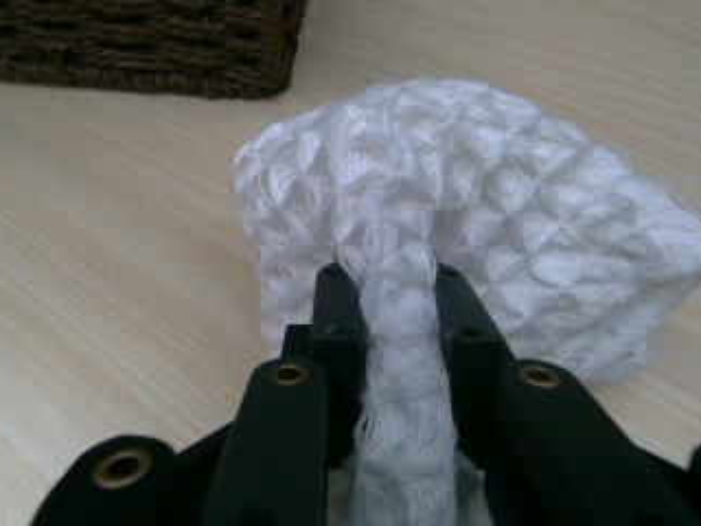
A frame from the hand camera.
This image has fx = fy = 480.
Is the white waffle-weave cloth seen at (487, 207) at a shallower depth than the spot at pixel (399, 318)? No
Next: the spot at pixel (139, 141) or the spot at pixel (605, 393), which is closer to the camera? spot at pixel (605, 393)
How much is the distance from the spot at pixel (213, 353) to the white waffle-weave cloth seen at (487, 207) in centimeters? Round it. 9
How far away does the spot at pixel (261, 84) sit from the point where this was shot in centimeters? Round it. 19
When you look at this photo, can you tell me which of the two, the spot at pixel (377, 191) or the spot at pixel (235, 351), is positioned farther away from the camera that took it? spot at pixel (235, 351)
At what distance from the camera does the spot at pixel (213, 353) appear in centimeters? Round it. 14
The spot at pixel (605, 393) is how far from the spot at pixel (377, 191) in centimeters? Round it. 10
